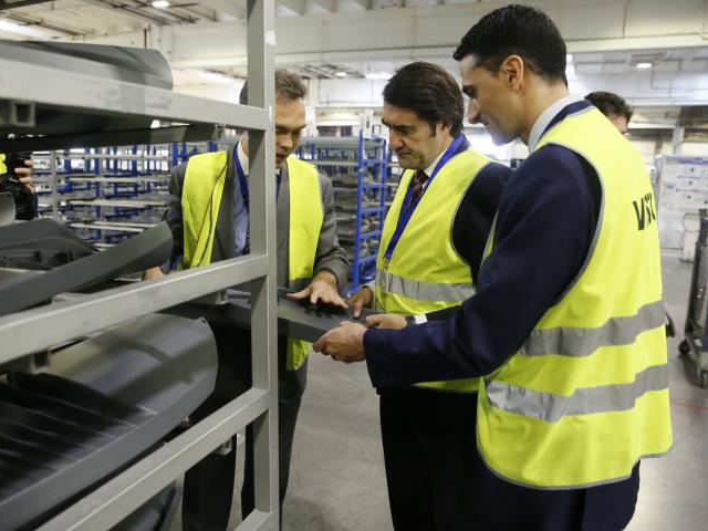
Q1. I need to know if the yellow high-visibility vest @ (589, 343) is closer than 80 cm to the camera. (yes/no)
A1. No.

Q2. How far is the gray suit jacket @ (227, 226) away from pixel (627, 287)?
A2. 84.8 cm.

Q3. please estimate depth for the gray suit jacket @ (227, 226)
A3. 147.7 cm.

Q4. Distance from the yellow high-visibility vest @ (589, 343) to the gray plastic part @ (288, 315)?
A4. 53.4 cm.

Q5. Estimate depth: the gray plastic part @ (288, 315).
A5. 123.2 cm.

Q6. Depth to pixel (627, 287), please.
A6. 103.1 cm.

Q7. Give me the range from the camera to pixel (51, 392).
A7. 98.2 cm.

